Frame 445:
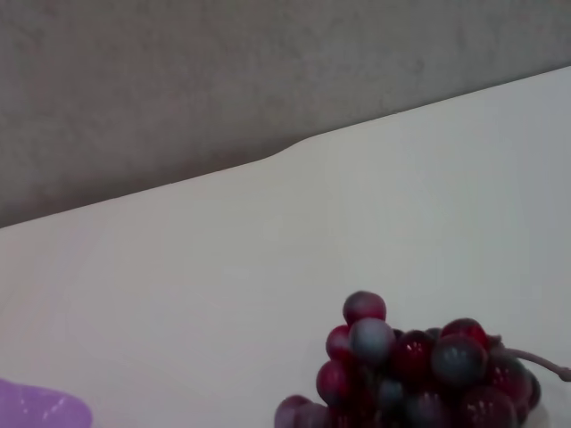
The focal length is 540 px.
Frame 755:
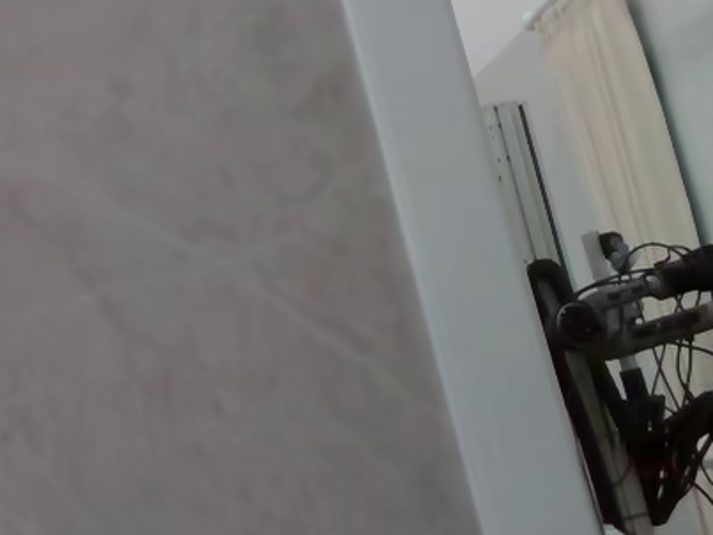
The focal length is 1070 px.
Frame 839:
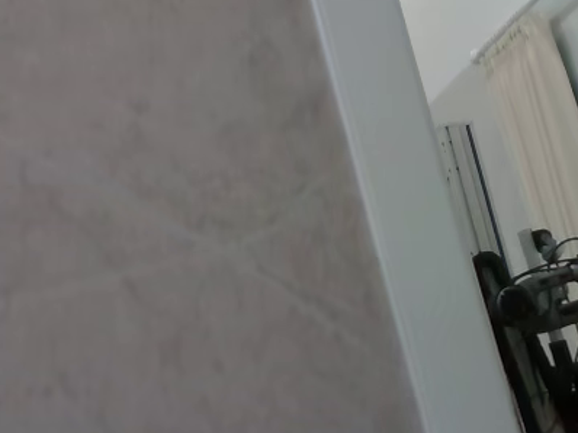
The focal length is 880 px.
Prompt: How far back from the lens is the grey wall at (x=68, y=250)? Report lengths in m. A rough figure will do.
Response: 0.52

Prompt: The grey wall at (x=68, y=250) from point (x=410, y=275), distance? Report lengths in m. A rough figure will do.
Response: 0.21

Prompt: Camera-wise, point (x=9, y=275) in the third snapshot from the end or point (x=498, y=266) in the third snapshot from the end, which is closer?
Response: point (x=498, y=266) in the third snapshot from the end

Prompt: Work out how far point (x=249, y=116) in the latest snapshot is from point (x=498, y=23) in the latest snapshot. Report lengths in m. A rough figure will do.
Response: 2.51

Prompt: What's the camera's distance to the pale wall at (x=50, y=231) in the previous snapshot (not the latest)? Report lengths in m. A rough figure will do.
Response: 0.52

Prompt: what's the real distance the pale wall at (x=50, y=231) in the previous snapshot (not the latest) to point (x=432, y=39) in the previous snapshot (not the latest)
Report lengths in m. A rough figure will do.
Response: 0.22

